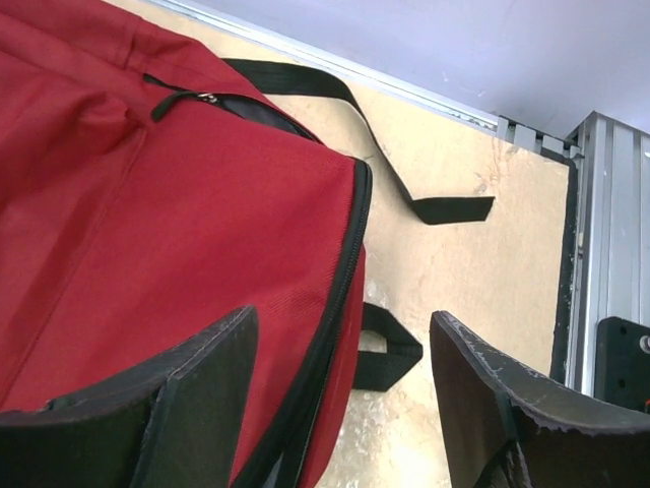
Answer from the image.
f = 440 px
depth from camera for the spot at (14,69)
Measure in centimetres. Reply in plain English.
That's 28.9 centimeters.

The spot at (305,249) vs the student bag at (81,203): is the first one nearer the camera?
Yes

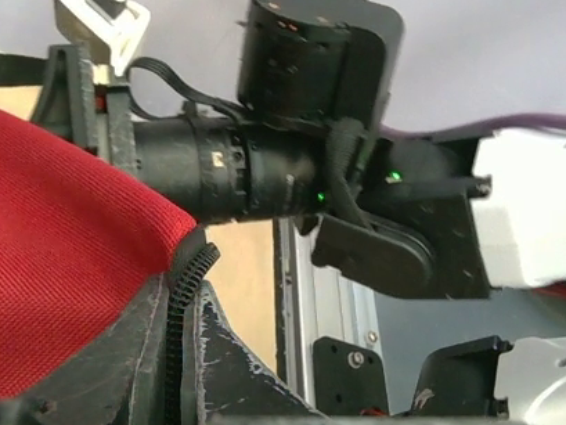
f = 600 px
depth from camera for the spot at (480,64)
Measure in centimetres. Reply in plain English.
That's 52.6 centimeters.

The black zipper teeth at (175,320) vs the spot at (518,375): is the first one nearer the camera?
Yes

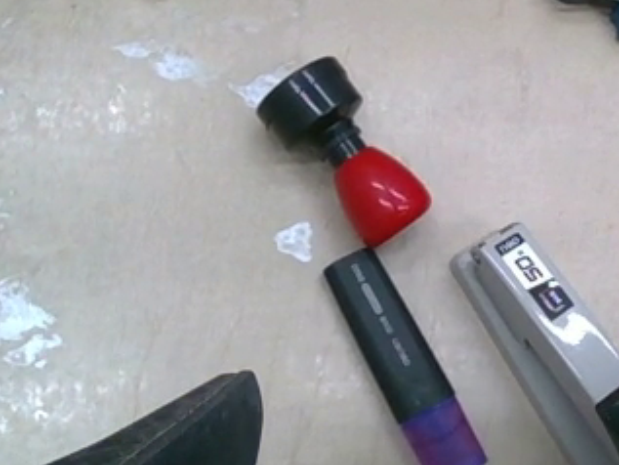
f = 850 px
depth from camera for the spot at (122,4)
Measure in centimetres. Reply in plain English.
That's 39.3 centimeters.

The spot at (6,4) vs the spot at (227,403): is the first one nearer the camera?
No

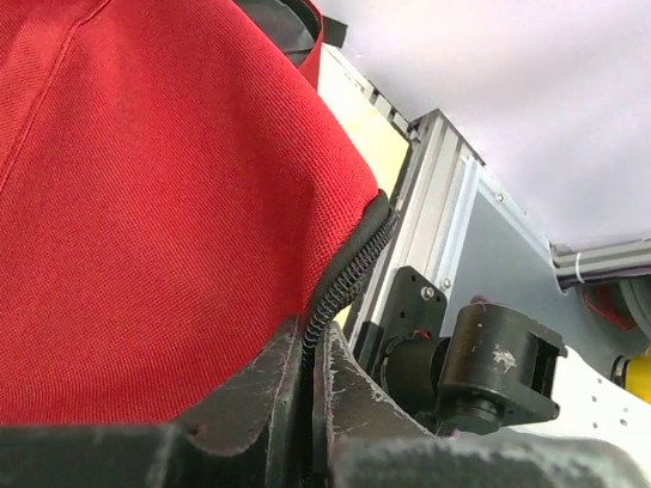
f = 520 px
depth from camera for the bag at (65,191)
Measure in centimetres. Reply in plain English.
That's 25.9 centimeters.

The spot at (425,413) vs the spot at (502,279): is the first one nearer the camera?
Yes

